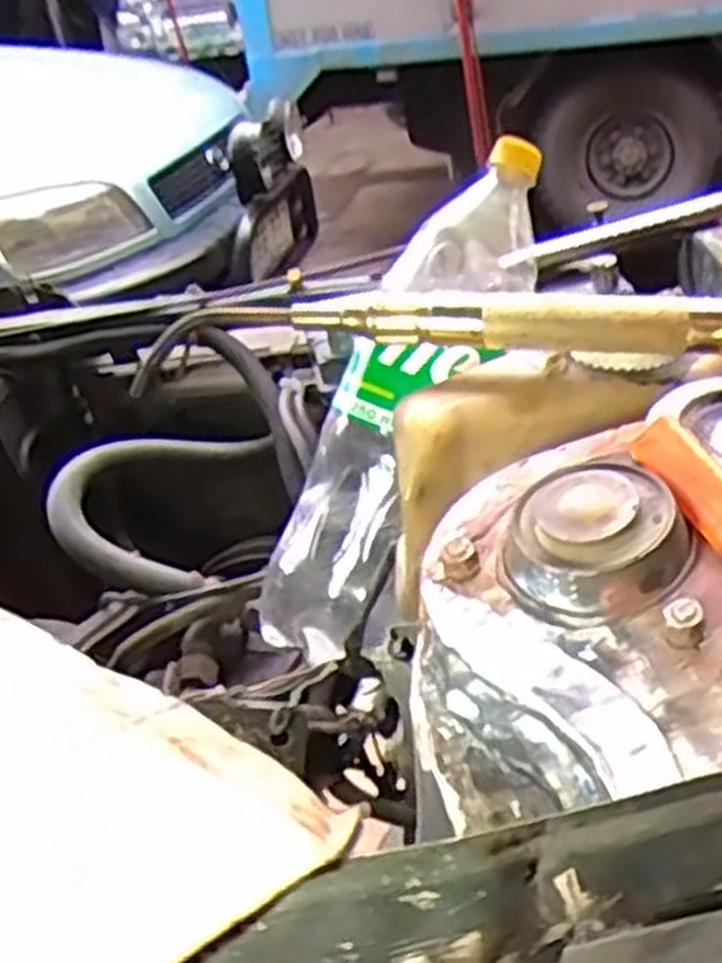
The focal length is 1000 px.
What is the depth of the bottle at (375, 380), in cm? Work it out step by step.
Edges: (531, 144), (268, 642)
Physical span ~ 34.4 cm
Span in the image = sqrt((531 - 268)**2 + (642 - 144)**2) = 563 px
Distance = focal length * physical span / span in the image = 1000 * 34.4 / 563 = 61.1 cm
